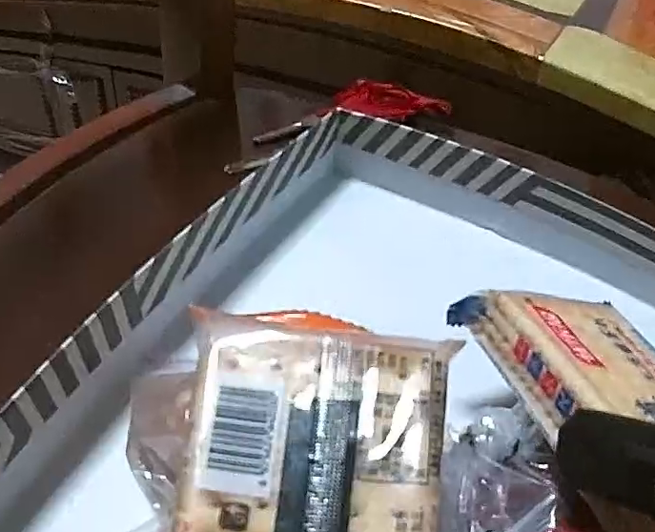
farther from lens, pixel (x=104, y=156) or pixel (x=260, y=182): Pixel (x=104, y=156)
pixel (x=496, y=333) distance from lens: 0.17 meters
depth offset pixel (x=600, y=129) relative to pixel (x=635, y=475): 0.36 meters
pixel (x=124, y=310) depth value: 0.18 meters
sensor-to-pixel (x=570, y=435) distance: 0.12 meters
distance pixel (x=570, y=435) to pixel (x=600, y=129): 0.41 meters
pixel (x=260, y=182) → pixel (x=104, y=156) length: 0.13 meters
